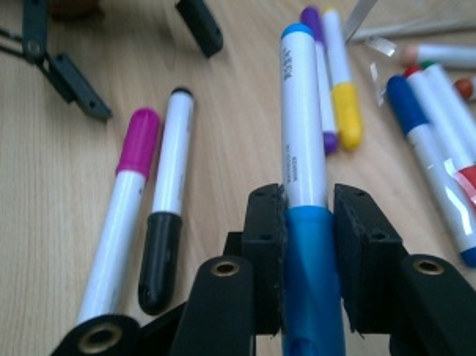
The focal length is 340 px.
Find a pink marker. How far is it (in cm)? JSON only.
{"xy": [132, 171], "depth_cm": 17.6}
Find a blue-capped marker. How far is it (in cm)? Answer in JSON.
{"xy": [459, 214], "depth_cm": 18.7}
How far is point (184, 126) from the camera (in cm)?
19.7
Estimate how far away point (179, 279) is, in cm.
16.8
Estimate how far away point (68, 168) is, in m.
0.192
